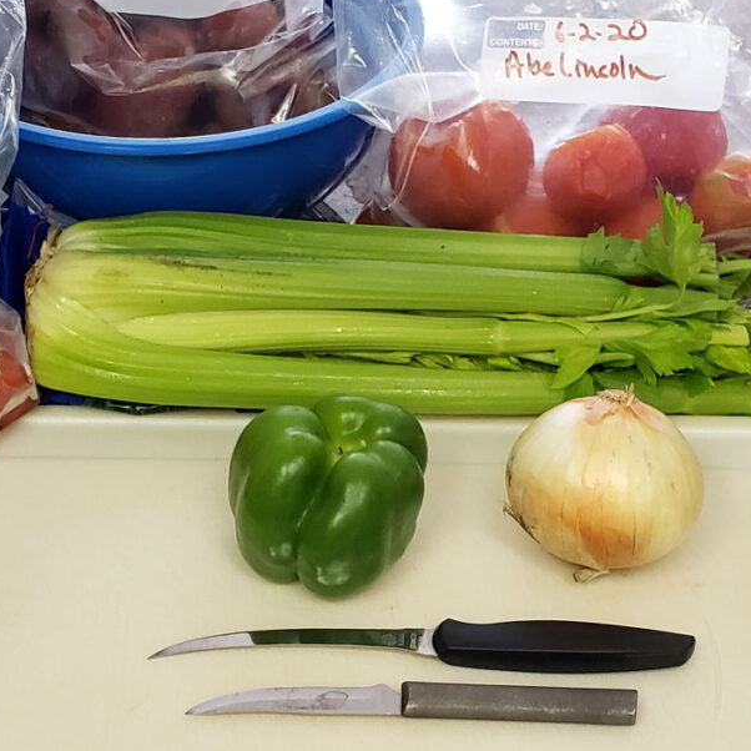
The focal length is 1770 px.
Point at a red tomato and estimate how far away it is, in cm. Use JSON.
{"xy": [462, 166], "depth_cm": 85.6}
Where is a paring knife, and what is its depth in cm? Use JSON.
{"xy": [492, 643], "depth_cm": 73.9}
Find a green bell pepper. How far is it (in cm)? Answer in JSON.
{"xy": [327, 490], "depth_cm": 74.9}
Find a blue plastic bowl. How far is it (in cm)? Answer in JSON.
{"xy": [193, 166], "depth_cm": 84.3}
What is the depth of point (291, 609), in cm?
77.2
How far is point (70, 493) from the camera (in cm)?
82.9
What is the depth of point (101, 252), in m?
0.862
